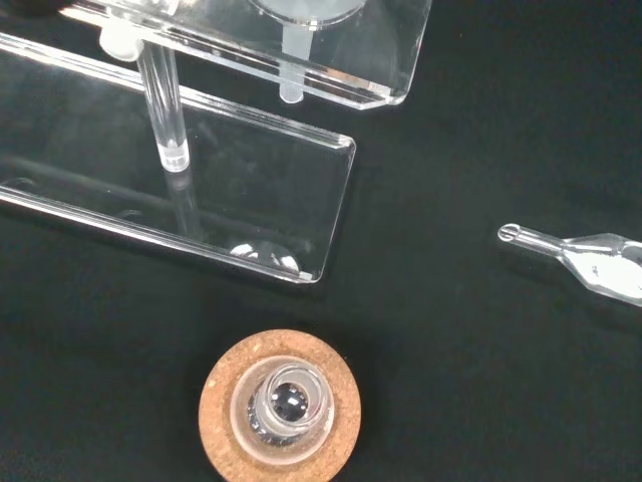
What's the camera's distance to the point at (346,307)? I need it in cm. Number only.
34.1
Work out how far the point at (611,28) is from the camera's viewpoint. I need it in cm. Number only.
43.4
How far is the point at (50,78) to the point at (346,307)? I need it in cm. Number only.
21.8
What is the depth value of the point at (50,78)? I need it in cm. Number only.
36.1
